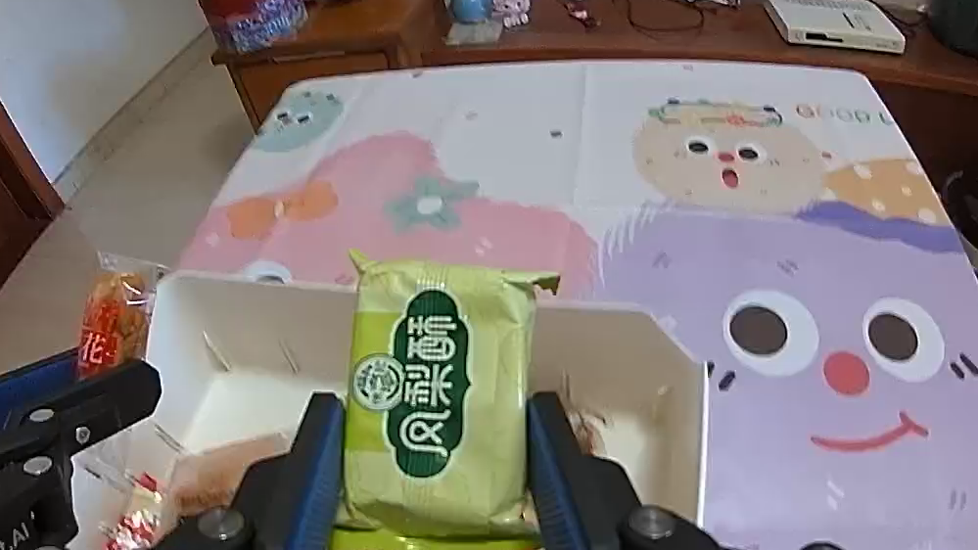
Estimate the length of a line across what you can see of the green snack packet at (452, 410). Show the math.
Real span ≈ 3.5 cm
Opposite edges: (347, 403), (524, 416)
Apparent span = √((524 − 347)² + (416 − 403)²) = 177 px
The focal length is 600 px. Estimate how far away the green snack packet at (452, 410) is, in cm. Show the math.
Depth = focal length × real span / apparent span = 600 × 3.5 / 177 = 11.9 cm
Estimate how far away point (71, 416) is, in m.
0.137
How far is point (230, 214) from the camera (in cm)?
53.6
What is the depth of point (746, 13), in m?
1.247
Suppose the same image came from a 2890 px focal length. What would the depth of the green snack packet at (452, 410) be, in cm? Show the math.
Depth = focal length × real span / apparent span = 2890 × 3.5 / 177 = 57.1 cm
